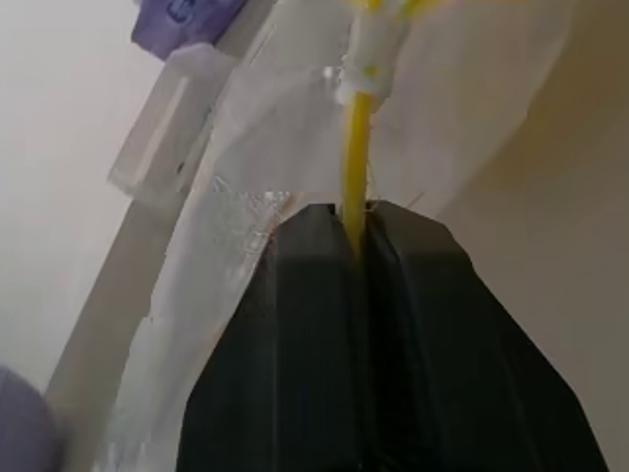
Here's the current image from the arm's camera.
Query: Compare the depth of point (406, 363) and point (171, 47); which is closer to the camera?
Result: Point (406, 363).
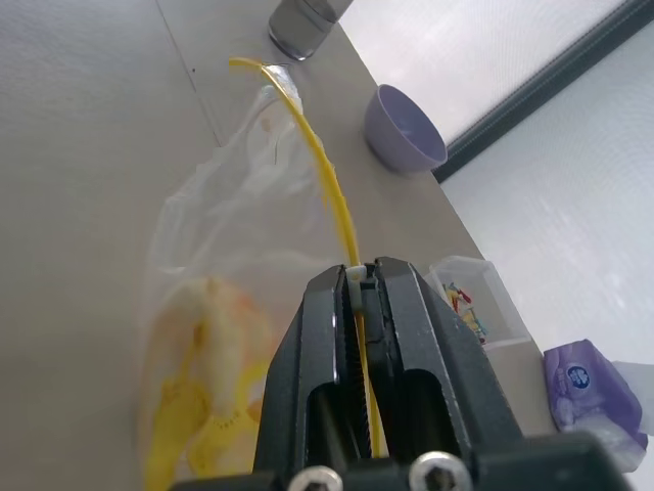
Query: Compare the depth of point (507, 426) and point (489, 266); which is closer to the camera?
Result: Point (507, 426).
